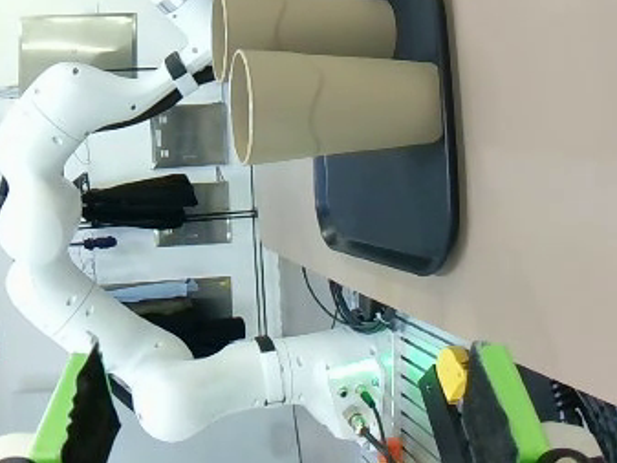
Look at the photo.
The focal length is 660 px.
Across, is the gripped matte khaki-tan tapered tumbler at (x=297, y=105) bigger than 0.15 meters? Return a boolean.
False
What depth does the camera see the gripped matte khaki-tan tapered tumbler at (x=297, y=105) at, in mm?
456
